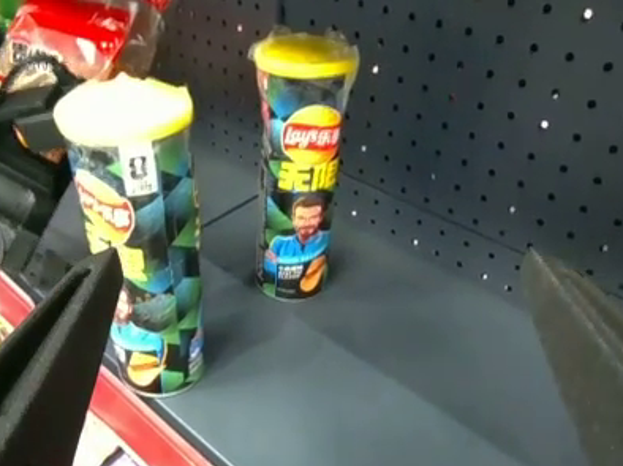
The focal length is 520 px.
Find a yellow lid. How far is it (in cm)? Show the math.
Pixel: (119, 111)
Endpoints: (56, 120), (190, 99)
Size in pixels = √((190 - 56)² + (120 - 99)²) = 136 px
Real size ≈ 6.5 cm
Distance = focal length · real size / size in pixels = 520 · 6.5 / 136 = 24.9 cm
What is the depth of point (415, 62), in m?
0.429
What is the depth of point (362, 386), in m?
0.397
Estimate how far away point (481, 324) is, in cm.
45.6
